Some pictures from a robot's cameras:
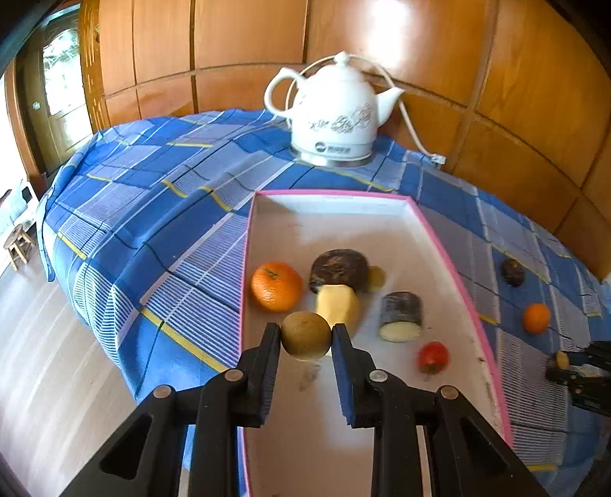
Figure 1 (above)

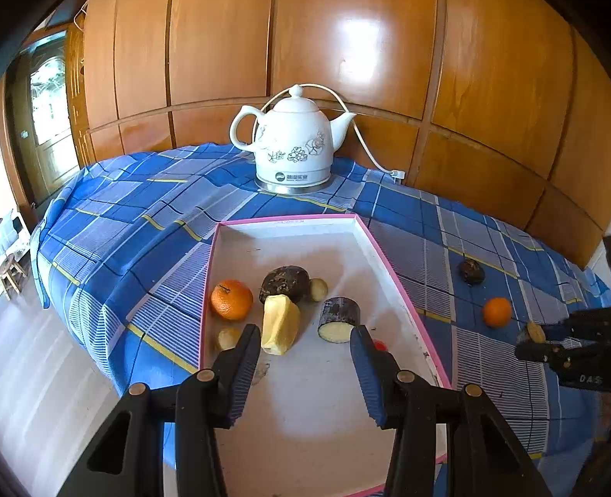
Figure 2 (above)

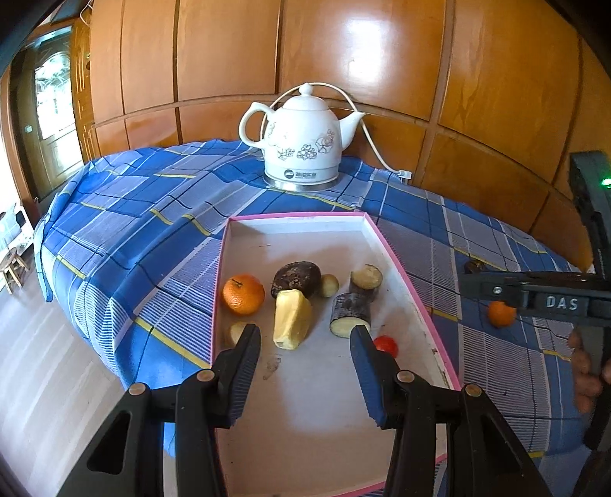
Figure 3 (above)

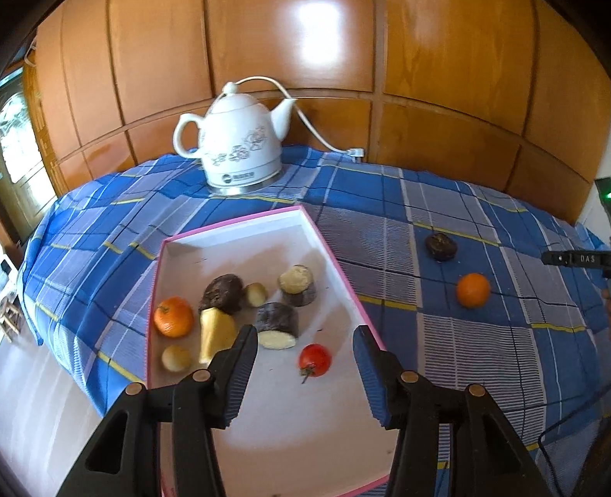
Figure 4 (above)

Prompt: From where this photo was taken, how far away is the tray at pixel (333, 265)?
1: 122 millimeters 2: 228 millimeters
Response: 2

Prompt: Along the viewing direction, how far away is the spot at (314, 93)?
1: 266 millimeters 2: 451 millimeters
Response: 2

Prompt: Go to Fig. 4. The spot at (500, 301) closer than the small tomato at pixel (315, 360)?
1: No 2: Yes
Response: 1

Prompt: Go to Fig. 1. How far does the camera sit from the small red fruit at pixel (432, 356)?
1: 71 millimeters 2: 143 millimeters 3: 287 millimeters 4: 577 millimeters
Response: 2

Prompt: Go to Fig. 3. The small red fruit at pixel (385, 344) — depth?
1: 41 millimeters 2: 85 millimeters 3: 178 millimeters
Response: 3

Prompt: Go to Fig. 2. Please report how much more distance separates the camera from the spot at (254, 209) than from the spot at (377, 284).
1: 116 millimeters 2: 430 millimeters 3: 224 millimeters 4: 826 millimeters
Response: 1

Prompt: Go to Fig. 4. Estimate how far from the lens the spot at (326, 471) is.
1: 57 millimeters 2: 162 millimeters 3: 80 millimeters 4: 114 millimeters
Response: 4

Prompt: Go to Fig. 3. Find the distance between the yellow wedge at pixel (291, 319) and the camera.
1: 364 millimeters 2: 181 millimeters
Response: 2

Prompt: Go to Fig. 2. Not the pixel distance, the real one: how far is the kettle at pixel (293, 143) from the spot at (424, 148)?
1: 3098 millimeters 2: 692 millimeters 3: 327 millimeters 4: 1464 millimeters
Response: 3

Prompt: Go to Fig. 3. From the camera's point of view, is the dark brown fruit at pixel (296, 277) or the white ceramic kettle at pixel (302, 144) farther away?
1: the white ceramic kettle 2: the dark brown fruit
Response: 1

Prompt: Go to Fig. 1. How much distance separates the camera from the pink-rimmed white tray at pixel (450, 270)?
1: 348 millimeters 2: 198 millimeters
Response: 2

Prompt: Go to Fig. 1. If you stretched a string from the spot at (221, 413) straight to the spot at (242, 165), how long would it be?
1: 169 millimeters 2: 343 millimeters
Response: 2

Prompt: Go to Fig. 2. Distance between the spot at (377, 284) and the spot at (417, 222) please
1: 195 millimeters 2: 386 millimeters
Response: 1

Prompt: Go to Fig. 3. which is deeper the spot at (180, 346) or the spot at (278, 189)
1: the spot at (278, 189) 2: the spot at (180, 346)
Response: 1

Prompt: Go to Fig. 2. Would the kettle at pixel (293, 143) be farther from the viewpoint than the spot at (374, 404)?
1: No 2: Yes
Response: 2

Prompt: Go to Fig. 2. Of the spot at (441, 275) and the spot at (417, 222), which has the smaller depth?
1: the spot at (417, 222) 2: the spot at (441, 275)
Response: 2

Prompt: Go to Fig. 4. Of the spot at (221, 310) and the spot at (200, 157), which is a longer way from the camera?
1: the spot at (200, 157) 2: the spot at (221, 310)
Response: 1

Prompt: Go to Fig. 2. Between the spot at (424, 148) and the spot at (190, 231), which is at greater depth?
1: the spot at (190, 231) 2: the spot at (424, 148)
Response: 2

